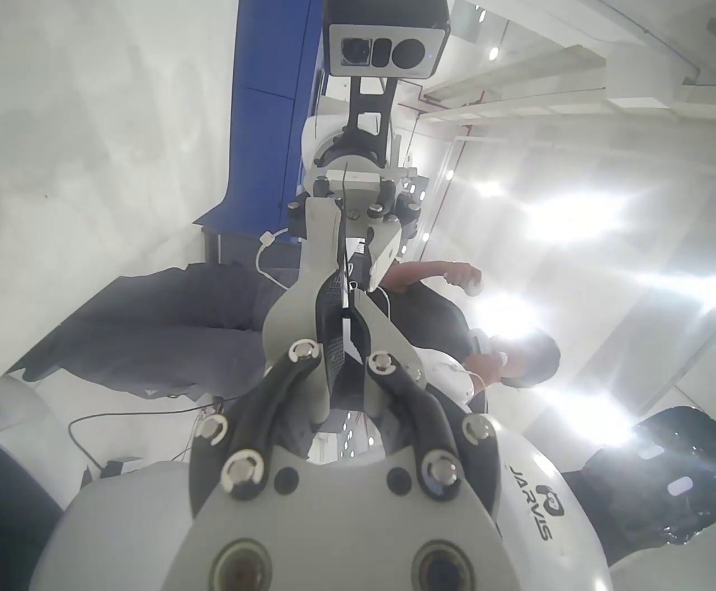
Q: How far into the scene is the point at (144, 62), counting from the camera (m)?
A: About 0.238 metres
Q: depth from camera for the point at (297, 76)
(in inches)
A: About 21.1 inches
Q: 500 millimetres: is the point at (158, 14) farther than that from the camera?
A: No
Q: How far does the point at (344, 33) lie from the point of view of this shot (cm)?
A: About 13.3 centimetres
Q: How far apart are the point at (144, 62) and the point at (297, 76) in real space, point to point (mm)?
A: About 385 millimetres
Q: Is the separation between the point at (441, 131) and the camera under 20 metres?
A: Yes
